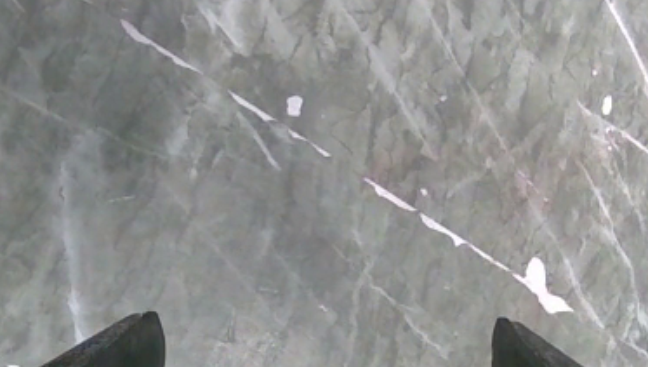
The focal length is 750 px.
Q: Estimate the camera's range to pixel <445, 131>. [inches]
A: 11.5
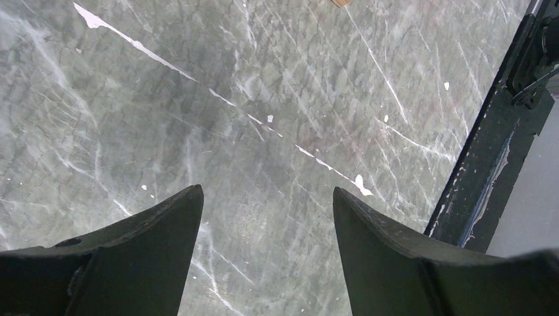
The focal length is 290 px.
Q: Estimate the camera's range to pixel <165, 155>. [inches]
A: 9.6
